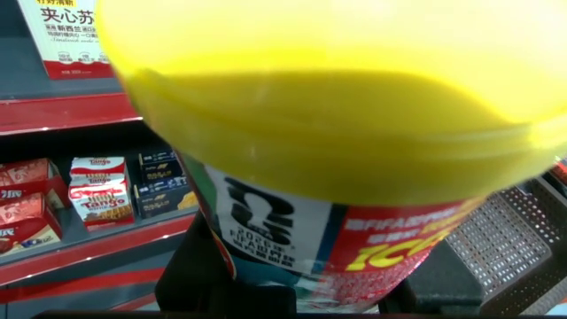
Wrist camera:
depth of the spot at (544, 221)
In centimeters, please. Approximately 60.7 centimeters.
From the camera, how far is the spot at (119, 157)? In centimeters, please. Somewhere near 68.6 centimeters.
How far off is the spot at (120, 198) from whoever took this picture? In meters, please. About 0.615 meters.
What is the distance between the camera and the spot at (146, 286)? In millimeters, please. 974 millimeters from the camera.
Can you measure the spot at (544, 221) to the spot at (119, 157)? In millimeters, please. About 947 millimeters apart.
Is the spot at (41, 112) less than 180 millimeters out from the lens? no
